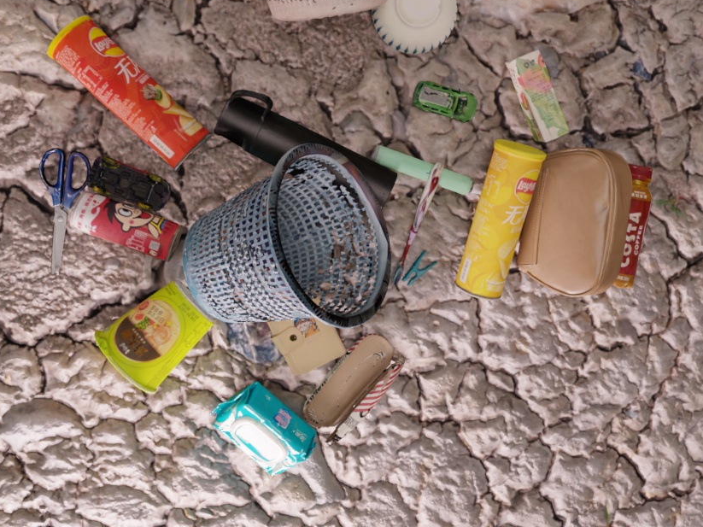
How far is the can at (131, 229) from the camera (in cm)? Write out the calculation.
Edges: (71, 207), (176, 243)
Physical span parallel to the image plane ≈ 14.6 cm
Span in pixels = √((176 − 71)² + (243 − 207)²) = 111 px
Focal length ≈ 780 px
Depth = focal length × physical span / span in pixels = 780 × 14.6 / 111 = 102.6 cm
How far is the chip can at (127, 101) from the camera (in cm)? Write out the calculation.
Edges: (61, 29), (192, 151)
Physical span parallel to the image plane ≈ 23.0 cm
Span in pixels = √((192 − 61)² + (151 − 29)²) = 179 px
Depth = focal length × physical span / span in pixels = 780 × 23.0 / 179 = 100.2 cm
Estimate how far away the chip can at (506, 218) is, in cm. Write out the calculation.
Edges: (521, 144), (473, 295)
Physical span parallel to the image plane ≈ 21.7 cm
Span in pixels = √((521 − 473)² + (295 − 144)²) = 158 px
Depth = focal length × physical span / span in pixels = 780 × 21.7 / 158 = 107.1 cm
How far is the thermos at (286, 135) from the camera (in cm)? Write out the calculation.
Edges: (224, 106), (387, 200)
Physical span parallel to the image plane ≈ 25.0 cm
Span in pixels = √((387 − 224)² + (200 − 106)²) = 188 px
Depth = focal length × physical span / span in pixels = 780 × 25.0 / 188 = 103.7 cm
